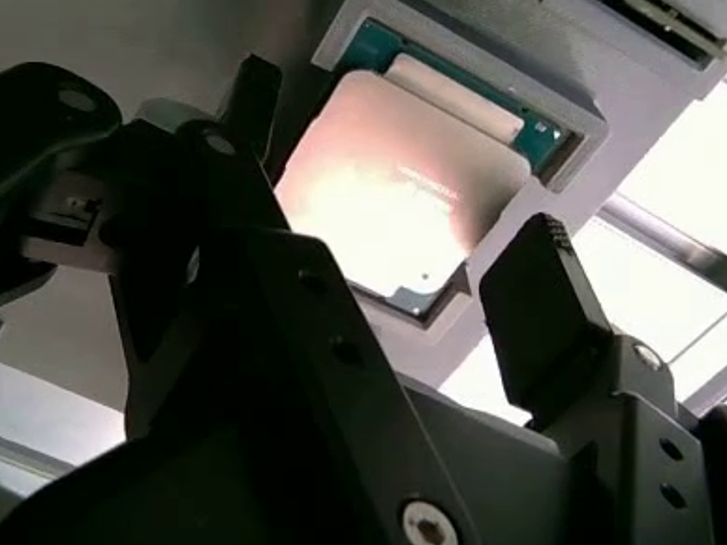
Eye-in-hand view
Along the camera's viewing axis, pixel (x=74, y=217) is 0.10 meters out.
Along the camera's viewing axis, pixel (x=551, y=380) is 0.13 meters out.
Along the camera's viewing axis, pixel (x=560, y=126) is 0.15 meters out.
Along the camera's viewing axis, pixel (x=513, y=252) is 0.15 meters out.
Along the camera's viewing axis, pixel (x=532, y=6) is 0.14 meters out.
